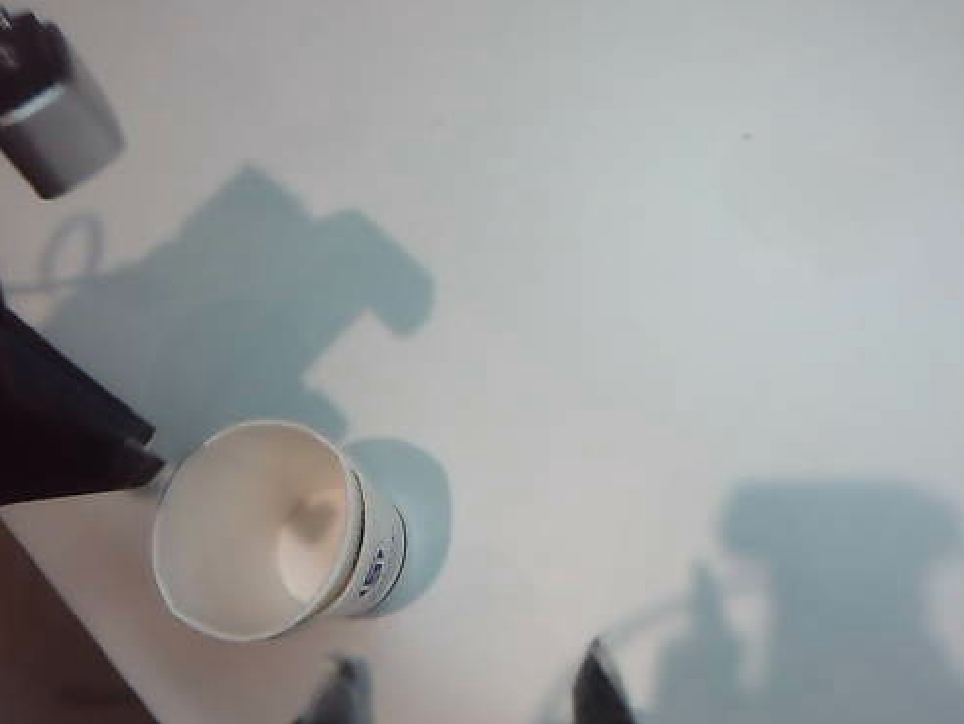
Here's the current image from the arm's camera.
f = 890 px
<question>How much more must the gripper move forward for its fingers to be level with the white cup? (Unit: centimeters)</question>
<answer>22.6 centimeters</answer>
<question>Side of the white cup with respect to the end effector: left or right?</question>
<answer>left</answer>
